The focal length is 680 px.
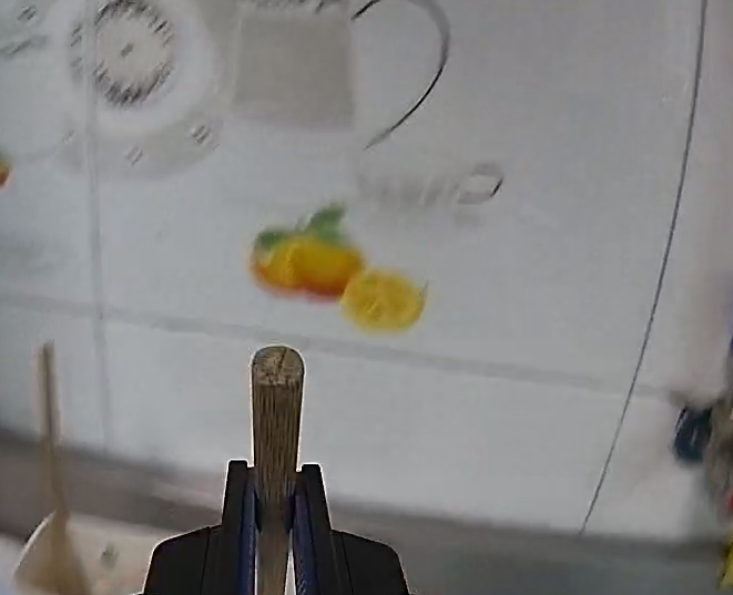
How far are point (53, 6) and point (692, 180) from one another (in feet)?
1.205

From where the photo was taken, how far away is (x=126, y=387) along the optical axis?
0.426m

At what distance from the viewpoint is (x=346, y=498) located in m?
0.436

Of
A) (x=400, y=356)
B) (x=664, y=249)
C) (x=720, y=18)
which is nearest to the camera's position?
(x=720, y=18)

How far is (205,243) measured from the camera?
38.2 centimetres

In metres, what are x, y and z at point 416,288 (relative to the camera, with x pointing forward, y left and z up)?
(0.378, -0.028, 0.005)

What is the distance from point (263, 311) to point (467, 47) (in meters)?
0.188

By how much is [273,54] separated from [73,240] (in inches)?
6.66

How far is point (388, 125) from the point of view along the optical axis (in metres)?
0.347

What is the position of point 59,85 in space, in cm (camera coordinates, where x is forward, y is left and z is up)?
(35.5, 17.5, 12.5)

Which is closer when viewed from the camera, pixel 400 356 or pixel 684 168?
pixel 684 168

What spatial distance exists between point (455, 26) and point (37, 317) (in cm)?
31.6

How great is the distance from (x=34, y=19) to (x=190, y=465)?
0.306 metres

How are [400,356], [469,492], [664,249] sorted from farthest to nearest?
1. [469,492]
2. [400,356]
3. [664,249]

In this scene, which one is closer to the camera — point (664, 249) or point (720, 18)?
point (720, 18)

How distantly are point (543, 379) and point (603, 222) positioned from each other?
0.098m

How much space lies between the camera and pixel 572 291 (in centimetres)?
36.7

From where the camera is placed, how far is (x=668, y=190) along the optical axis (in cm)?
34.0

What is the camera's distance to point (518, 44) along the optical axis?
0.323 metres

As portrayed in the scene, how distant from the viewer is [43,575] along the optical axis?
0.315m

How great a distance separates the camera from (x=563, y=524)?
0.425 m

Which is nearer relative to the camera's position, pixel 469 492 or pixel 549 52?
pixel 549 52

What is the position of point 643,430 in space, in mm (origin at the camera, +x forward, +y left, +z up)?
(392, -173, -80)
